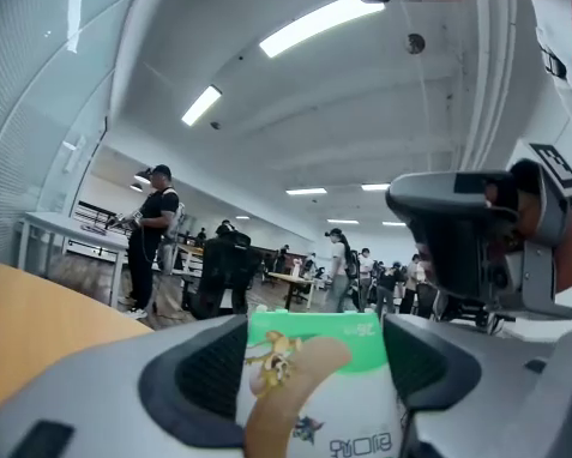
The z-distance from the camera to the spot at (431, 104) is 5.7 ft.
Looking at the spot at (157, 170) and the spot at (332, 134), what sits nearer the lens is the spot at (157, 170).
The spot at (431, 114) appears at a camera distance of 6.2 ft.
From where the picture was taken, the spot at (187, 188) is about 13.2 ft away.
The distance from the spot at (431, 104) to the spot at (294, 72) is 6.6 ft.
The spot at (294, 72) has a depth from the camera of 6.7 ft.
